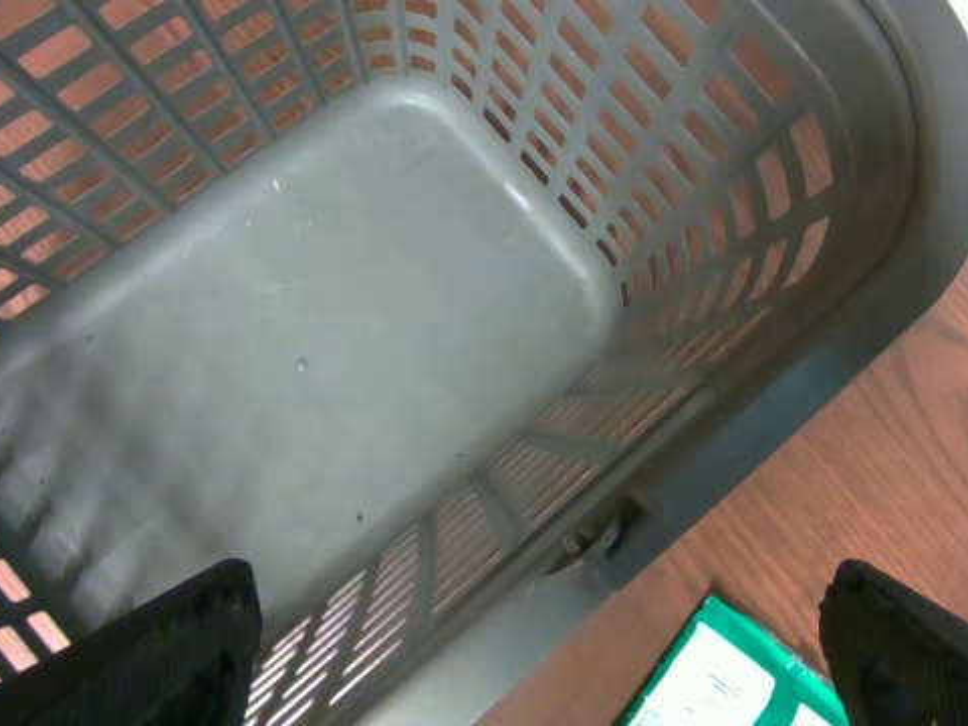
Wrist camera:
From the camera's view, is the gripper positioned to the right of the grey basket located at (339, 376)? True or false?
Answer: true
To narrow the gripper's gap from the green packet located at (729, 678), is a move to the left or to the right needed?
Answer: right
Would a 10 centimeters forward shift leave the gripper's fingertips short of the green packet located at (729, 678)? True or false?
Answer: true
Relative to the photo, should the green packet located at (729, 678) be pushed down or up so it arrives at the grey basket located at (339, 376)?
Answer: up
